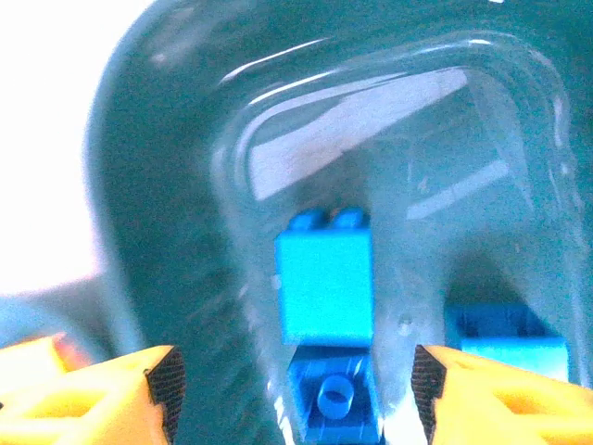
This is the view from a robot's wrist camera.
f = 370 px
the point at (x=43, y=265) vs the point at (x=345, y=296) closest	the point at (x=345, y=296)
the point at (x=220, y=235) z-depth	0.16 m
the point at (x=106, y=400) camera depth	0.06 m
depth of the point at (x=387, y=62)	0.13 m
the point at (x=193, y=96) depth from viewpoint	0.12 m
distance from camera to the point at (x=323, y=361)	0.14 m
